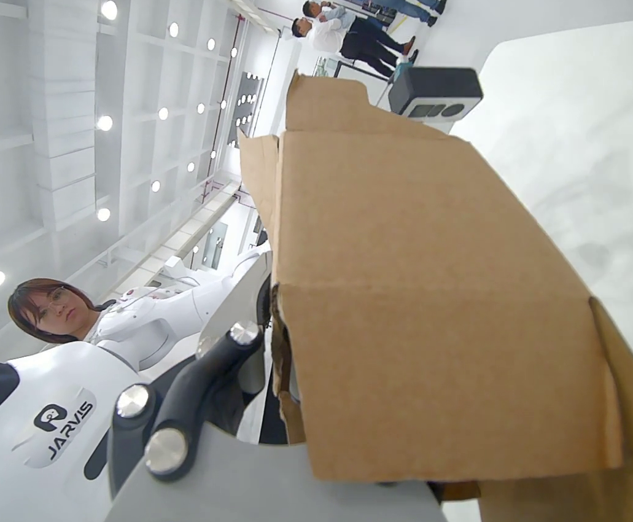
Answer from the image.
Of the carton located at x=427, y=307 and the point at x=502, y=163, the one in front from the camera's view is the carton located at x=427, y=307.
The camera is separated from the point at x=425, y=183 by 10.1 cm.
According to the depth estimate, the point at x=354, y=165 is 10.5 cm from the camera.
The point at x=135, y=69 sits 384.8 cm from the camera.
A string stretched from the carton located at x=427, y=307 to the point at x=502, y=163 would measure 43.0 cm.
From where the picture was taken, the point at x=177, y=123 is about 522.5 cm away.
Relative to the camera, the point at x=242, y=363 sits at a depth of 7.7 cm.
